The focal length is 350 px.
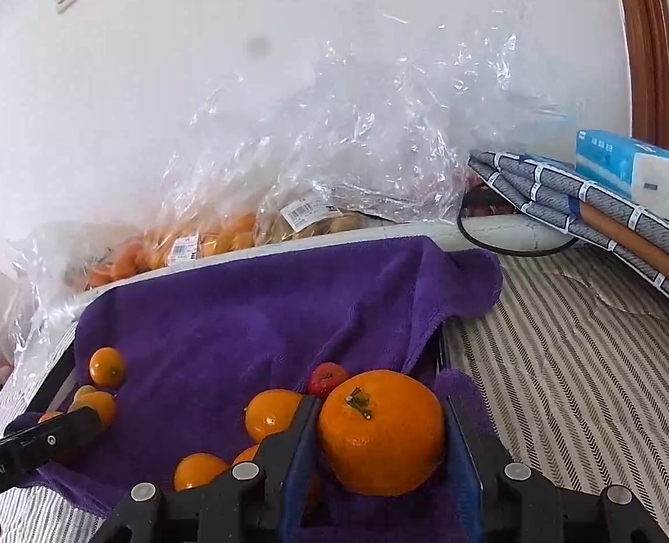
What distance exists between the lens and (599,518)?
46mm

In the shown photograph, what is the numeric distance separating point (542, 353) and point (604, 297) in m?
0.083

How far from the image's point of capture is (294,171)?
1.187ft

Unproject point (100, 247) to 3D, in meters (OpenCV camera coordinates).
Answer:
(-0.321, -0.042, 0.401)

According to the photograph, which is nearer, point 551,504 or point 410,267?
point 551,504

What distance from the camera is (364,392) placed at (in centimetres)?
10.0

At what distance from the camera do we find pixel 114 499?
0.116 m

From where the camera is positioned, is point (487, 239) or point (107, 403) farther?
point (487, 239)

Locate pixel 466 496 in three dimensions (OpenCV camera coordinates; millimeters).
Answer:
(31, 55, 68)

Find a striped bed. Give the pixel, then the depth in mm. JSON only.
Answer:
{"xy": [602, 384], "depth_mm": 142}

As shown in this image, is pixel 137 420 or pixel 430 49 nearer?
pixel 137 420

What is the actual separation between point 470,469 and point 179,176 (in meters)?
0.464

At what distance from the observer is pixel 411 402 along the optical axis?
0.097 meters

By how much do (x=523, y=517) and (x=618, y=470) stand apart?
109 millimetres

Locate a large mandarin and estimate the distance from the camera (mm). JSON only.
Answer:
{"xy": [382, 432], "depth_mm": 89}

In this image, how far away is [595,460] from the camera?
4.31 inches

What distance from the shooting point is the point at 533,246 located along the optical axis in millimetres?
249

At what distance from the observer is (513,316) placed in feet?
0.683

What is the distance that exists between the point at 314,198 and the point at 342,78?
0.134 meters

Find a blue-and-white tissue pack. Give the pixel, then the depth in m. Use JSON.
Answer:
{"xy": [639, 174], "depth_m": 0.199}
